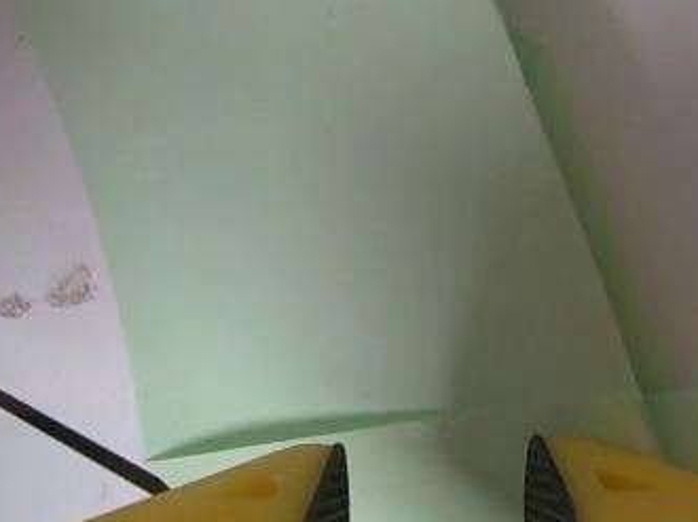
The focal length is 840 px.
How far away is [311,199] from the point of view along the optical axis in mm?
123

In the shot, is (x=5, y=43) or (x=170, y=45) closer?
(x=170, y=45)

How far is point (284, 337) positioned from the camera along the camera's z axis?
0.428ft

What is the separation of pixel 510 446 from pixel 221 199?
59 mm

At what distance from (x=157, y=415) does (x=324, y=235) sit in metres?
0.052

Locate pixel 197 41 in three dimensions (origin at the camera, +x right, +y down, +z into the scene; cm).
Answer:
(-2.4, -3.5, 13.3)

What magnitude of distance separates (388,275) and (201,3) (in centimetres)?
5.4

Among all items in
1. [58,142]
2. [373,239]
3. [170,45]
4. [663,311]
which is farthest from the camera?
[58,142]

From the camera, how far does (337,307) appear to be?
0.123 metres

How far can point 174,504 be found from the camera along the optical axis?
0.079m

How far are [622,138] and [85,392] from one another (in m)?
0.115

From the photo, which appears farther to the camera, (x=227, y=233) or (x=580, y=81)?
(x=227, y=233)

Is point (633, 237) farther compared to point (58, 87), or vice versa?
point (58, 87)

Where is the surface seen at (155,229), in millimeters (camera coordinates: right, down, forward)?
(-33, -6, 146)

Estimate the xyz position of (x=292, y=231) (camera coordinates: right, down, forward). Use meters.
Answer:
(-0.008, -0.005, 0.126)

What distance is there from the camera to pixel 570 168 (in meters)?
0.097

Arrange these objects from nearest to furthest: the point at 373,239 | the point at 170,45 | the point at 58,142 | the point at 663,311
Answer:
the point at 663,311
the point at 373,239
the point at 170,45
the point at 58,142

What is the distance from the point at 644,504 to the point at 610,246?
3.3 cm

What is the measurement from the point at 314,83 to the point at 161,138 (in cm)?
3.4

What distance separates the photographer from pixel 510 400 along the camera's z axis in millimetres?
107

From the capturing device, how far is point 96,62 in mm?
150

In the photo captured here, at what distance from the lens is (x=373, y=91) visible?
114 millimetres

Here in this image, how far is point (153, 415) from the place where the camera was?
153 millimetres
